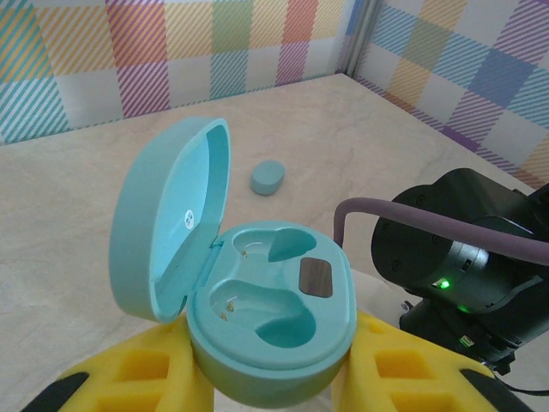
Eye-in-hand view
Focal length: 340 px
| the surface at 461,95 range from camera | 733 mm |
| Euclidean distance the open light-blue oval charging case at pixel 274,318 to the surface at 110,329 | 296 mm |
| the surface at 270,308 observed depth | 84 mm |
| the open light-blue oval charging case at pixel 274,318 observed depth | 82 mm |
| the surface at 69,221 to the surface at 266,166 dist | 265 mm |
